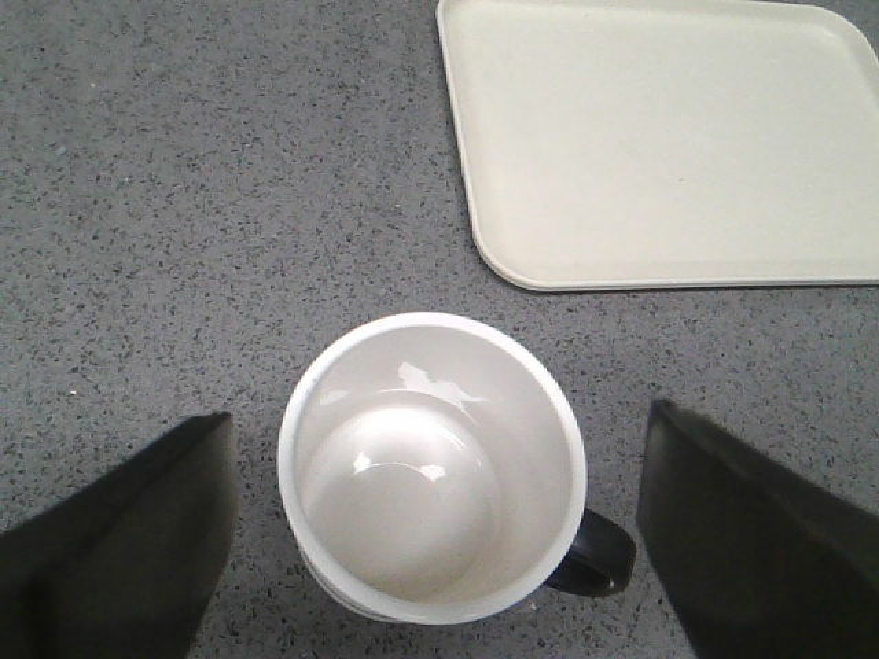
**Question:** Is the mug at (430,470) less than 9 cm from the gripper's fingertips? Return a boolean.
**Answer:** False

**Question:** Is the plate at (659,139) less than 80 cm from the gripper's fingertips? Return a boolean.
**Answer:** True

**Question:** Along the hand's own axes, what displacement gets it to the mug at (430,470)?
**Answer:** Left 0.2 cm, then down 9.8 cm, then forward 14.9 cm

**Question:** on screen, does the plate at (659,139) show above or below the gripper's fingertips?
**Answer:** Above

